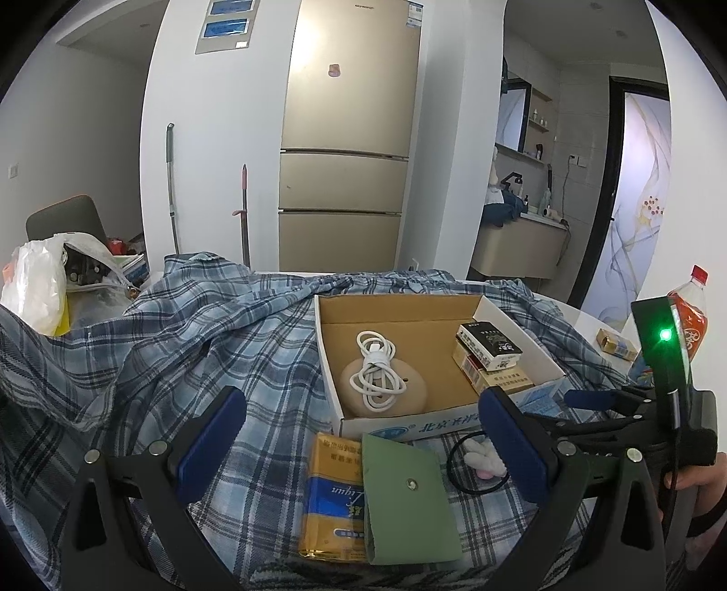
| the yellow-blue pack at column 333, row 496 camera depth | 13.5 centimeters |
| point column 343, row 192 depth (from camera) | 106.8 centimeters |
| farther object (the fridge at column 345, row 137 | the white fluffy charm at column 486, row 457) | the fridge |
